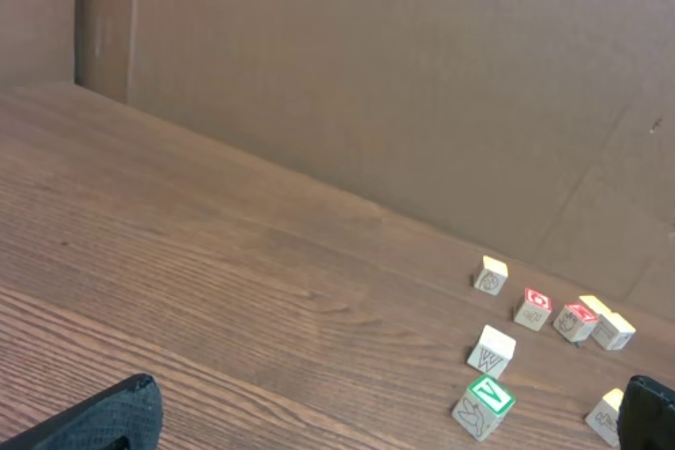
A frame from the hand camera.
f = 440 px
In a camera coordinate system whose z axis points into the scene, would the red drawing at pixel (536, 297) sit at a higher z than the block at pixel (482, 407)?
Yes.
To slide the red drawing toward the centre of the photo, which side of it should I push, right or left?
Right.
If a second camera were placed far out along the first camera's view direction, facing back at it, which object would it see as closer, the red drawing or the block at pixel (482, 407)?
The red drawing.
